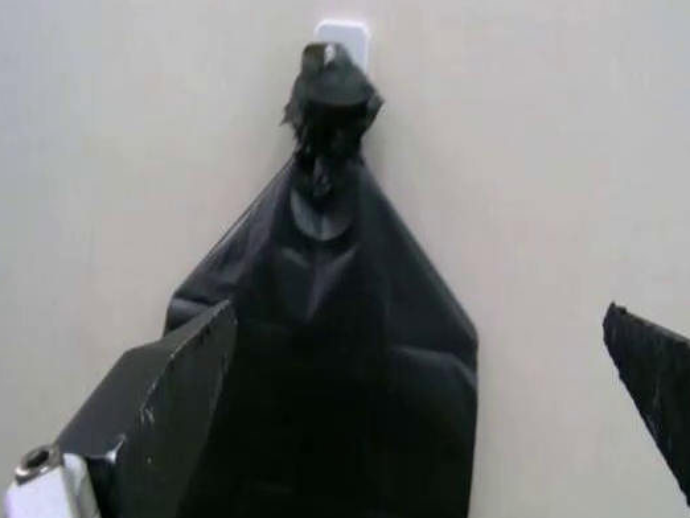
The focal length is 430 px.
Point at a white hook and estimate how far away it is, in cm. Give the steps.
Pixel: (340, 38)
Opposite edges: (322, 21), (369, 50)
Size in the image = √((369 − 322)² + (50 − 21)²) = 55 px
True size ≈ 4.8 cm
Depth = focal length × true size ÷ size in the image = 430 × 4.8 ÷ 55 = 37.5 cm
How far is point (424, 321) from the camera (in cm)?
37.8
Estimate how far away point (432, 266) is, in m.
0.383
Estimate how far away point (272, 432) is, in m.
0.404
